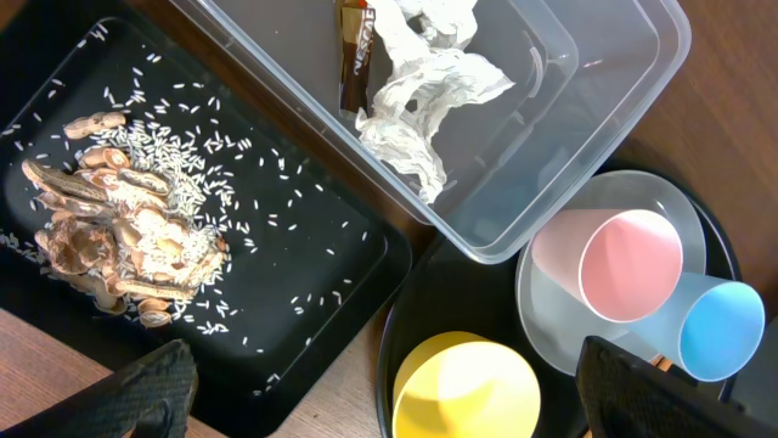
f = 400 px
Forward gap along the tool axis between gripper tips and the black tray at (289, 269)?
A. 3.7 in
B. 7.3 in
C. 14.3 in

B

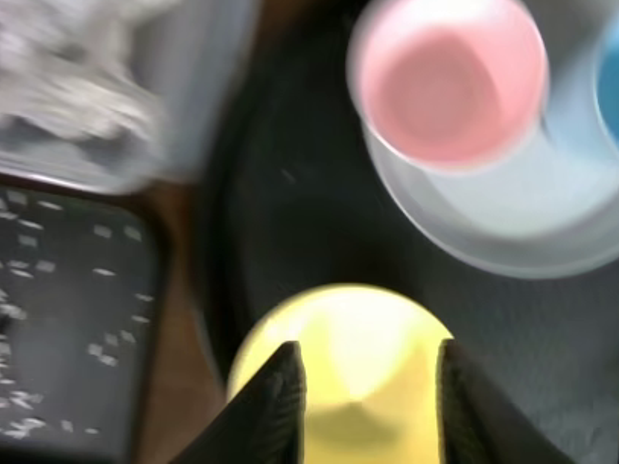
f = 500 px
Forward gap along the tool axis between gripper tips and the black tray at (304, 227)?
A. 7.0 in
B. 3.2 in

A

